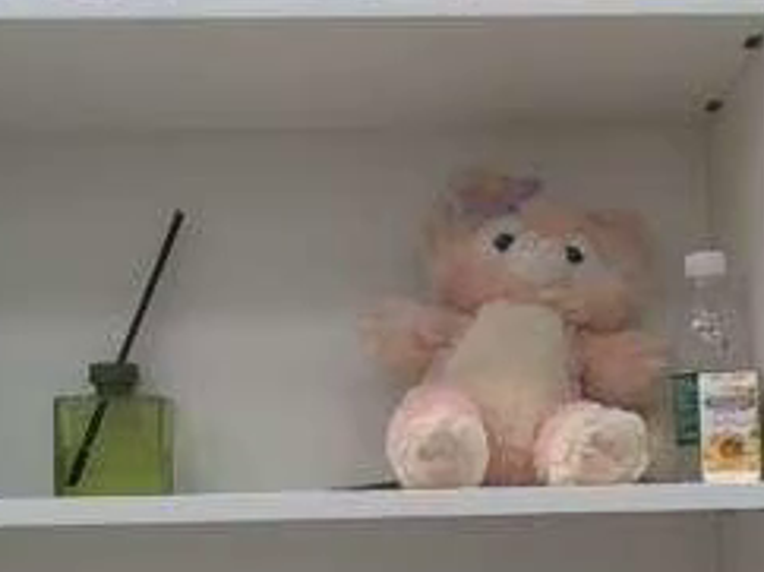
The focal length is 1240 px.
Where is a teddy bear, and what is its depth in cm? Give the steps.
Pixel: (528, 365)
Edges: (367, 332), (635, 326)
Size in pixels = sqrt((635 - 367)^2 + (332 - 326)^2) = 268 px
Physical size: about 21.1 cm
Depth = focal length * physical size / size in pixels = 1240 * 21.1 / 268 = 97.6 cm
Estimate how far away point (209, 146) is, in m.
1.014
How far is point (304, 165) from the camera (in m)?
1.020
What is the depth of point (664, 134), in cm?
103.7
